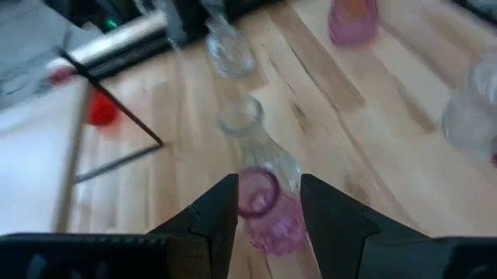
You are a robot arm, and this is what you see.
My fingers vs the pink vase at <352, 15>: how far apart, left to right, in inches? 5.2 right
Looking through the wrist camera, do I go up or down to face the pink vase at <352, 15> head-on? up
Tool tip moves 26 inches along its heading. Still short of the pink vase at <352, 15> afterwards? Write 1 for yes and 0 for no. 0
